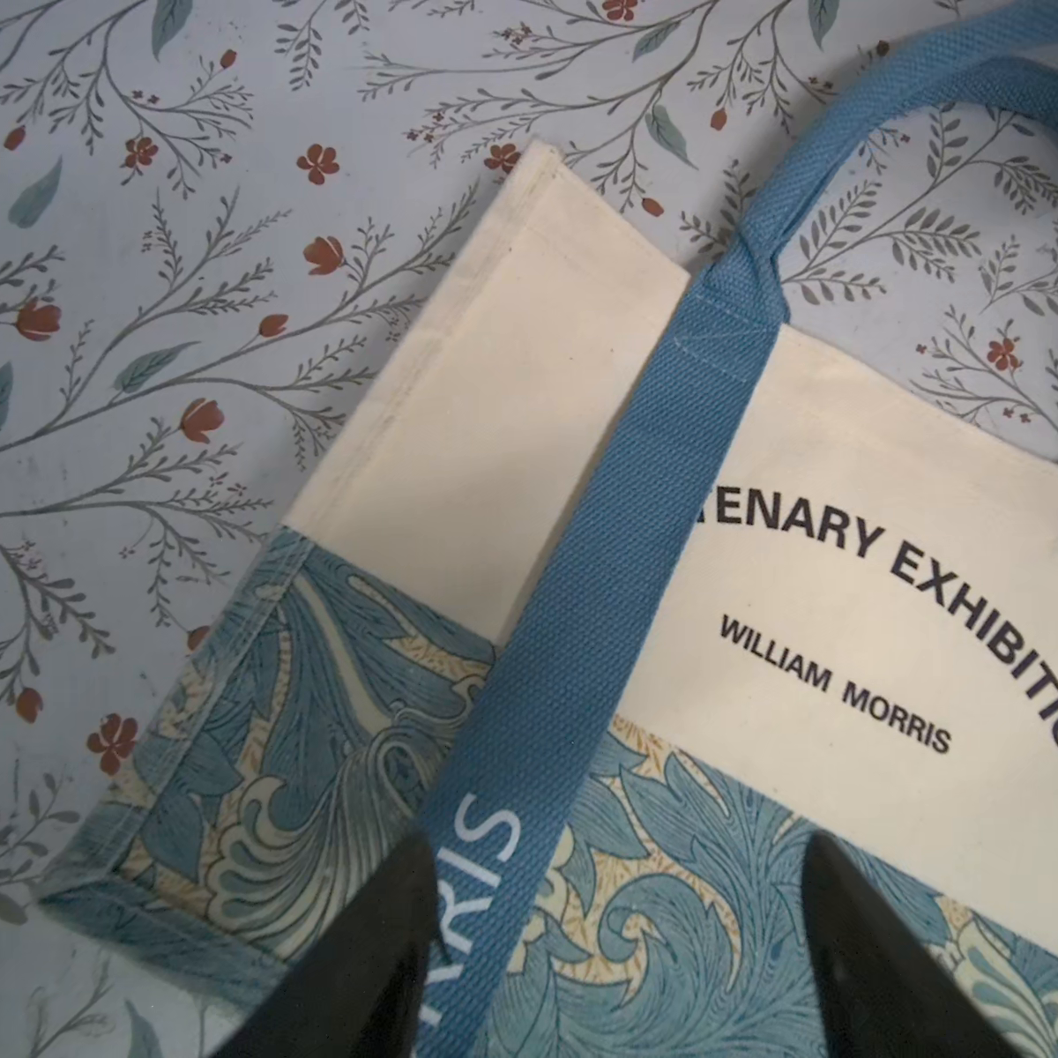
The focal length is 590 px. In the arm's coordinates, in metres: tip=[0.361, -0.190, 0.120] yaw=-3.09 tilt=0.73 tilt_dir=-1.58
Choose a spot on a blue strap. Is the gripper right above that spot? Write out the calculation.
Blue strap: at (511, 777)
Going straight down, the gripper lands at: (599, 786)
Error right in the image ≈ -0.025 m
Error up in the image ≈ 0.004 m
Image right, in the arm's axes = (cos(yaw), sin(yaw)) = (cos(-3.09), sin(-3.09)) = (-0.999, -0.052)
Image up, in the arm's axes = (-sin(yaw), cos(yaw)) = (0.052, -0.999)
Move = error right * image right + error up * image up = -0.025 * (-0.999, -0.052) + 0.004 * (0.052, -0.999) = (0.025, -0.003) m
Target = tip + move = (0.361, -0.190) + (0.025, -0.003) = (0.386, -0.193) m
Length of the move = sqrt(0.025^2 + (-0.003)^2) = 0.025 m
Lined up (within 0.02 m)? 0.025 >= 0.02, so no
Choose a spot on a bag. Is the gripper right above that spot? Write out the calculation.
Bag: at (899, 637)
Going straight down, the gripper lands at: (599, 786)
Error right in the image ≈ 0.097 m
Error up in the image ≈ 0.041 m
Image right, in the arm's axes = (cos(yaw), sin(yaw)) = (cos(-3.09), sin(-3.09)) = (-0.999, -0.052)
Image up, in the arm's axes = (-sin(yaw), cos(yaw)) = (0.052, -0.999)
Move = error right * image right + error up * image up = 0.097 * (-0.999, -0.052) + 0.041 * (0.052, -0.999) = (-0.095, -0.046) m
Target = tip + move = (0.361, -0.190) + (-0.095, -0.046) = (0.266, -0.236) m
Length of the move = sqrt((-0.095)^2 + (-0.046)^2) = 0.106 m
Lined up (within 0.02 m)? 0.106 >= 0.02, so no
